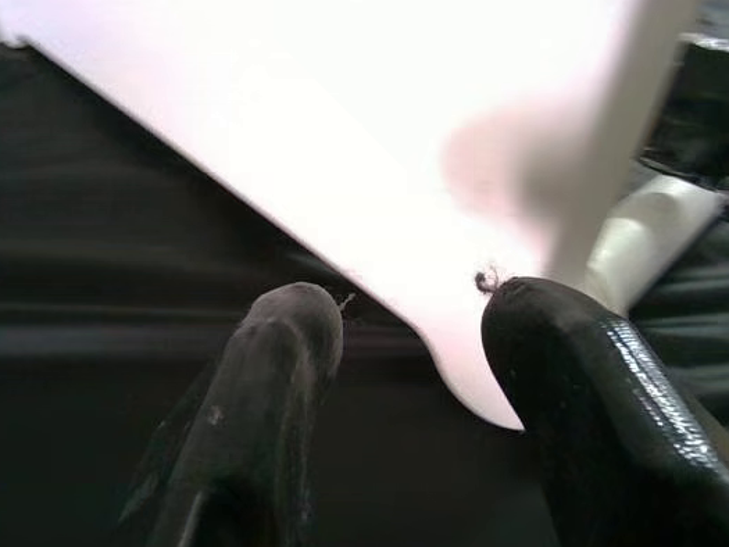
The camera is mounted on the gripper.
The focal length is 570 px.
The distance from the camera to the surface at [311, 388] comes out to 3.0 inches.
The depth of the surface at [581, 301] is 3.0 inches.
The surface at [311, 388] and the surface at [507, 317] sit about 1.3 inches from each other.
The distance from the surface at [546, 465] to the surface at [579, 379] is 0.6 inches.
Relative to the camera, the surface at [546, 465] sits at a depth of 2.9 inches.
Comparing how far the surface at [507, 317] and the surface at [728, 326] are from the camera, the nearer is the surface at [507, 317].
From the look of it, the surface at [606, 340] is 2.6 inches from the camera.
